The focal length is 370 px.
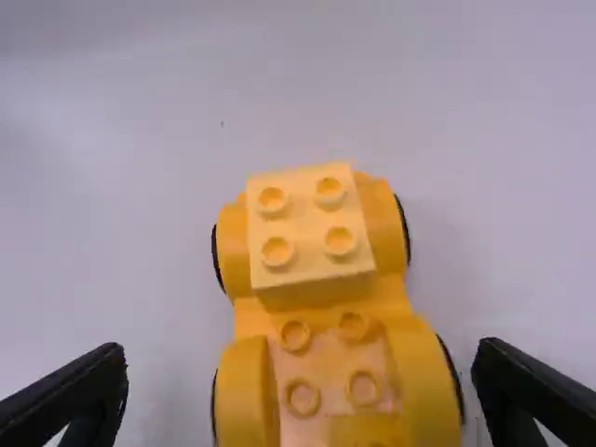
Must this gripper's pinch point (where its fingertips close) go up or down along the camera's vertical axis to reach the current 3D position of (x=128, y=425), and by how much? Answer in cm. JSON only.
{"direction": "down", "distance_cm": 2.7}

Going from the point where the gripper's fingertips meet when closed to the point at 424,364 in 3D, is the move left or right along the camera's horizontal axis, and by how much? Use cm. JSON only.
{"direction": "right", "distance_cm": 2.8}

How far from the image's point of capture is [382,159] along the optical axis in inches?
6.18

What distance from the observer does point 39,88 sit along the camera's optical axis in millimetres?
223

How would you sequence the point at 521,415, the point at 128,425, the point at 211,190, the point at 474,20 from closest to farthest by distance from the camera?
the point at 521,415, the point at 128,425, the point at 211,190, the point at 474,20

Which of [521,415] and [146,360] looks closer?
[521,415]

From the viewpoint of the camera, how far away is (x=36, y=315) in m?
0.14

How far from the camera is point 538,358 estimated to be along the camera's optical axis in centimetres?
10.9

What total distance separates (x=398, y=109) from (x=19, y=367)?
0.19 metres

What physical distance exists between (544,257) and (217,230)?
0.363ft

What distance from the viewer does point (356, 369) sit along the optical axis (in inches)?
3.55

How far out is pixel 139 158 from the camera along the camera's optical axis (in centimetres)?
17.7

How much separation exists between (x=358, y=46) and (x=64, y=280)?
18.6 cm

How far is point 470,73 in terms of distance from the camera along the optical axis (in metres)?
0.18

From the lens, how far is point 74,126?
0.650 feet

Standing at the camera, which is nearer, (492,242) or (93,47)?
(492,242)

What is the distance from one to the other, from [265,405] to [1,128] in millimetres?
224

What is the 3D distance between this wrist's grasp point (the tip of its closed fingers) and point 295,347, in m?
0.004

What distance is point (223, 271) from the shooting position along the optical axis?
0.11 meters

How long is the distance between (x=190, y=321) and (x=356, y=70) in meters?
0.15

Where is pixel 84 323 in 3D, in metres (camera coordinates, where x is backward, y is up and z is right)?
(-0.135, -0.036, -0.080)

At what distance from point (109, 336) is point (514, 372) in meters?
0.13

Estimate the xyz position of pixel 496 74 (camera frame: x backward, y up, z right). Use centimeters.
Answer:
(-17.6, 7.4, 9.6)

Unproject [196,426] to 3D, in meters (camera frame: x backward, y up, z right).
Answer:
(-0.111, -0.061, -0.031)

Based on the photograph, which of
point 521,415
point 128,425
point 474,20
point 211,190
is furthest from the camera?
point 474,20

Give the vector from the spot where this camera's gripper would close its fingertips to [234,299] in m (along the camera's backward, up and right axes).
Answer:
(-0.016, 0.013, -0.020)

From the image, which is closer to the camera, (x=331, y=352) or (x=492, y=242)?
(x=331, y=352)
